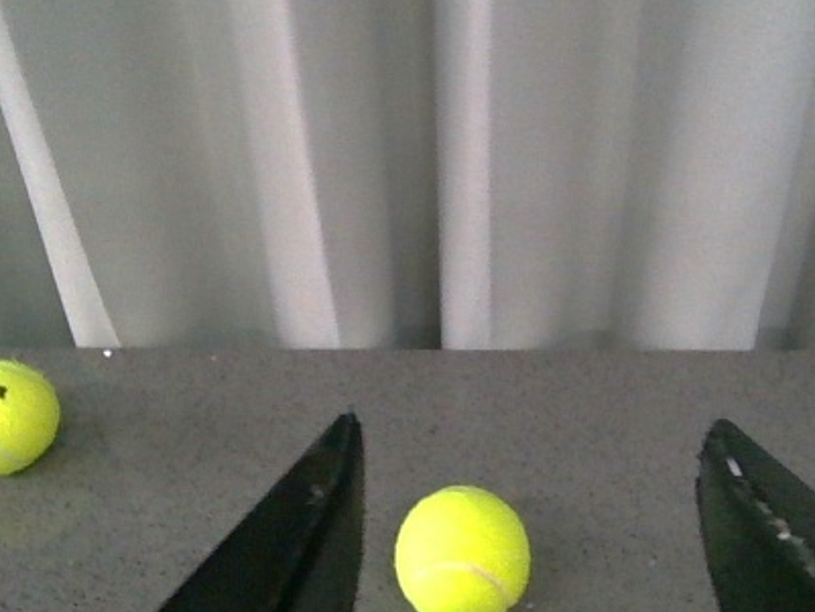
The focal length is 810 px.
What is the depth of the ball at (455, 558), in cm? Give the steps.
Actual span ≈ 6.6 cm
Opposite edges: (395, 558), (529, 558)
Span in the image = 529 - 395 = 134 px
Depth = focal length * actual span / span in the image = 810 * 6.6 / 134 = 39.9 cm
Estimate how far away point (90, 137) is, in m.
0.523
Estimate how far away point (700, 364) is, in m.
0.597
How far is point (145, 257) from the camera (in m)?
0.586
